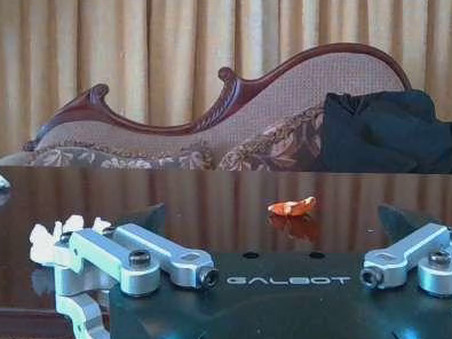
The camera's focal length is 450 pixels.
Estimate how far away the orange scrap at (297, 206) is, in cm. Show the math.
Actual size ≈ 5.4 cm
Edges: (271, 212), (313, 204)
Size in pixels = sqrt((313 - 271)^2 + (212 - 204)^2) = 43 px
Distance from the camera = focal length * actual size / size in pixels = 450 * 5.4 / 43 = 56.5 cm
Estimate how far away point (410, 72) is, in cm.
238.1
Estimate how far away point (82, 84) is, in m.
2.453
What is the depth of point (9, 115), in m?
2.468
